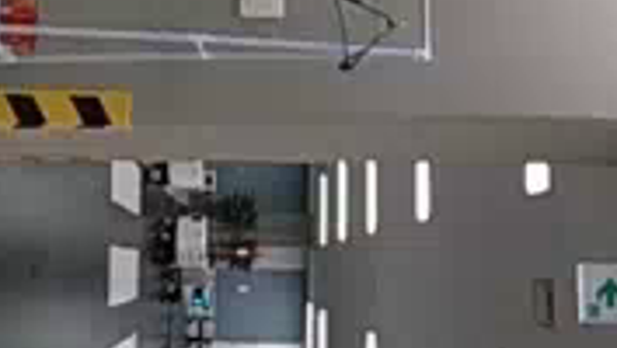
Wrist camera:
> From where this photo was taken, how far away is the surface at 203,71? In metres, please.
2.10 m.
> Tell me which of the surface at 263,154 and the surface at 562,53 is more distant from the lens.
The surface at 263,154.
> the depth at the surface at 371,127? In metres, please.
2.23 m.
